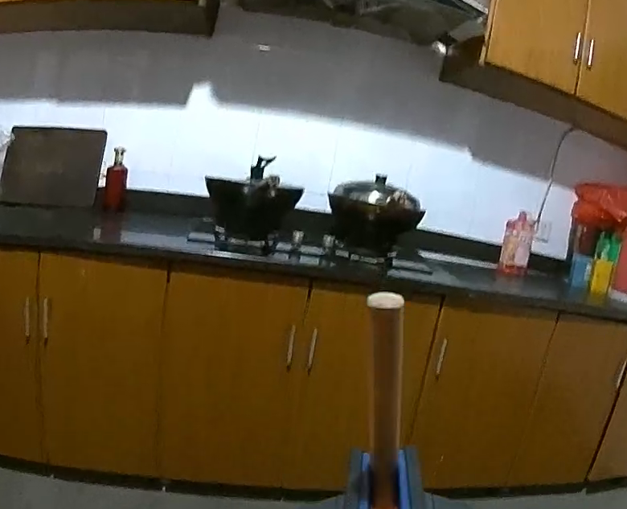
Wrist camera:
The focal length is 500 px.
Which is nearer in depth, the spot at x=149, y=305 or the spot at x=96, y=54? spot at x=149, y=305
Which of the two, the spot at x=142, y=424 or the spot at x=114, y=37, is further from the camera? spot at x=114, y=37
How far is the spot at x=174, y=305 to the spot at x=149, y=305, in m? 0.07
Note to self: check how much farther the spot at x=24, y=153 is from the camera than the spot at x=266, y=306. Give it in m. 0.32
